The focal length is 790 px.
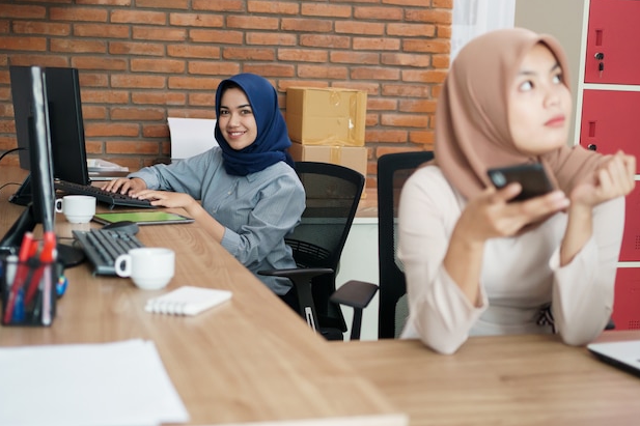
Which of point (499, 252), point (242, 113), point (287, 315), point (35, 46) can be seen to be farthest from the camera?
point (35, 46)

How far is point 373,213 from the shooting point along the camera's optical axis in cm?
323

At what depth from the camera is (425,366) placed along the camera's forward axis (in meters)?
1.26

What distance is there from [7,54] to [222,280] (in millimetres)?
2451

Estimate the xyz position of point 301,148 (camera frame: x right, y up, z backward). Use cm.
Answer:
(-8, 28, -342)

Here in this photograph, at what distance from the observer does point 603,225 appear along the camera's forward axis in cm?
148

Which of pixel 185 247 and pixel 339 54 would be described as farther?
pixel 339 54

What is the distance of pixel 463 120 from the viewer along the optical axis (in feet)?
4.99

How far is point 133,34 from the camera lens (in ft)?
11.7

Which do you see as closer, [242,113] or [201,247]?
[201,247]

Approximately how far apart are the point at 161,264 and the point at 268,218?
1175mm

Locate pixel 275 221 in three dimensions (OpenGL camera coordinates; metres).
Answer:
(-0.14, -0.03, -2.56)

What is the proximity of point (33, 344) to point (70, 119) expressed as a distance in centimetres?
119

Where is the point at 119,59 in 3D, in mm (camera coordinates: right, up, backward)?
(-905, 694, -3591)

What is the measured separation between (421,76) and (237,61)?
0.90 m

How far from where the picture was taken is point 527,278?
5.03 ft

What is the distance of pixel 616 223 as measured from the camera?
4.91ft

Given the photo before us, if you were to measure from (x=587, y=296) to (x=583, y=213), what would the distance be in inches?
5.9

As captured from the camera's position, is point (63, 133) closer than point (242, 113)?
Yes

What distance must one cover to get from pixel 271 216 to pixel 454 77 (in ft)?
3.74

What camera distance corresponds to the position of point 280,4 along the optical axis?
145 inches

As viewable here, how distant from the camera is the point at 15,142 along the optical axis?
359 cm

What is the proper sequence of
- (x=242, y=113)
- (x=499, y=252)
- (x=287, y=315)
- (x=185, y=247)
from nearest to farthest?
(x=287, y=315) < (x=499, y=252) < (x=185, y=247) < (x=242, y=113)
